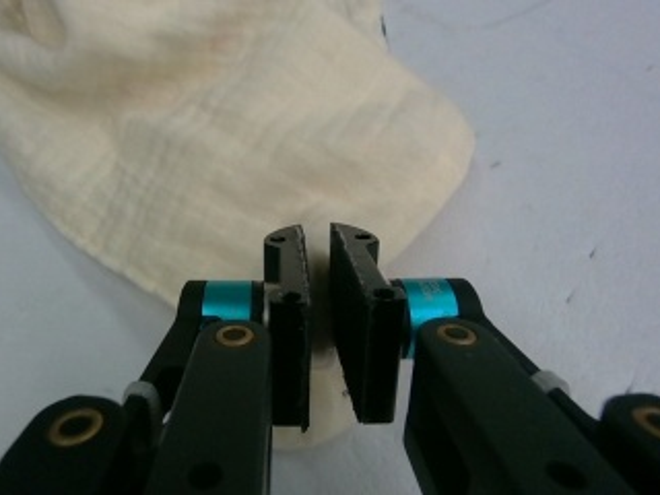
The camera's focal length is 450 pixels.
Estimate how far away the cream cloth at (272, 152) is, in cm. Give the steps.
Real size ≈ 16.6 cm
Opposite edges: (3, 152), (471, 152)
Apparent size = 471 - 3 = 468 px
Distance from the camera = focal length × real size / apparent size = 450 × 16.6 / 468 = 16.0 cm
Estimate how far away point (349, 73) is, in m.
0.161
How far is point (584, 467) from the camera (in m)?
0.045
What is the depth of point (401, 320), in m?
0.076
